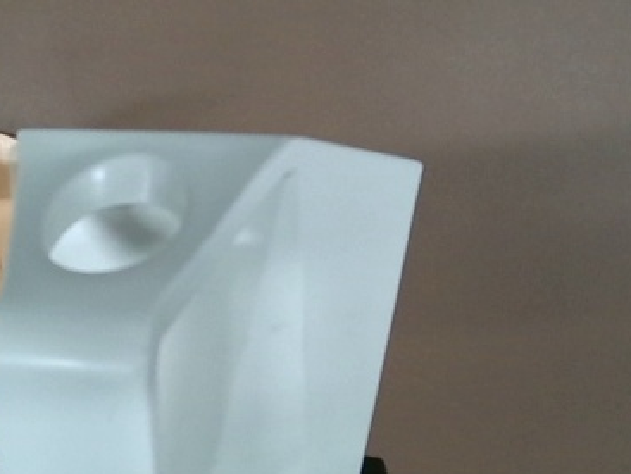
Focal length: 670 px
[INFO] camera-to-cup at (195, 386) distance: 4 inches
[INFO] measured depth of the surface at (99, 268): 4 inches
[INFO] further back: the surface at (174, 433) or the surface at (461, 90): the surface at (461, 90)
[INFO] depth at the surface at (562, 119): 19 inches
[INFO] the surface at (478, 114) camera range: 18 inches
